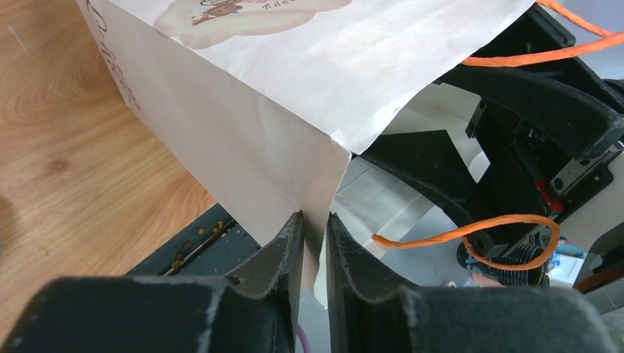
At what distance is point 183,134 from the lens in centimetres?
20.8

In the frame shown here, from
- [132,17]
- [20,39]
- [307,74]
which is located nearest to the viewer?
[307,74]

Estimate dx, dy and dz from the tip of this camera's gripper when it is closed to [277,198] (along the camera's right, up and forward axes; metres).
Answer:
(-0.019, 0.008, 0.008)

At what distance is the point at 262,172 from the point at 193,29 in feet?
0.244

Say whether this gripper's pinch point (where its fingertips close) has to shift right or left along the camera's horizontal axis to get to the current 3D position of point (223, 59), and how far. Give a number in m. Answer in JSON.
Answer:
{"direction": "left", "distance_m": 0.038}

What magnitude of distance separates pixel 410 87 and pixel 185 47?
3.96 inches

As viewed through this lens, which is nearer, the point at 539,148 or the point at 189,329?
the point at 189,329

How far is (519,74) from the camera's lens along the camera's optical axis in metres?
0.137

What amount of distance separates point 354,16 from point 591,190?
139 mm

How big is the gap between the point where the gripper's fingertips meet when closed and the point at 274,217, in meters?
0.030

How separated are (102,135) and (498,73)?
0.319m

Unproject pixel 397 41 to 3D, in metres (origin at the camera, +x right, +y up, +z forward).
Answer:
(0.033, 0.056, 0.129)

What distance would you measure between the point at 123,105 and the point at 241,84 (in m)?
0.235

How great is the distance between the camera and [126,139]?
30.5 cm

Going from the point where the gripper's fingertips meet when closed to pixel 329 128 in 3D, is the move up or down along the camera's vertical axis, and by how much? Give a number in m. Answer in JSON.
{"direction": "up", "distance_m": 0.035}

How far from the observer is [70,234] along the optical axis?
0.283 metres

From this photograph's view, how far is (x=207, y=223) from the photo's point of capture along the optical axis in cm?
37.4

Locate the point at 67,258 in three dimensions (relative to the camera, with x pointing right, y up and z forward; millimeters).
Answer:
(-225, -71, 282)

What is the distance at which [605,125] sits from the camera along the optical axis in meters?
0.117

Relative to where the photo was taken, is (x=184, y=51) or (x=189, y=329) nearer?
(x=189, y=329)

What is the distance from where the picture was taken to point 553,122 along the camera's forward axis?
13.4 cm

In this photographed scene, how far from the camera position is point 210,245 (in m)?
0.363

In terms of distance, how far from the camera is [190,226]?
14.26 inches

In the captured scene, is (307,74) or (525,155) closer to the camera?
(307,74)

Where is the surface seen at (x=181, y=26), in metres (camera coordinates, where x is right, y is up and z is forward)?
(-0.065, 0.073, 0.150)

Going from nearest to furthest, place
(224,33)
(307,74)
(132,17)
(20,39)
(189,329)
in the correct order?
(189,329), (307,74), (224,33), (132,17), (20,39)

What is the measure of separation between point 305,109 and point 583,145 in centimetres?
11.2
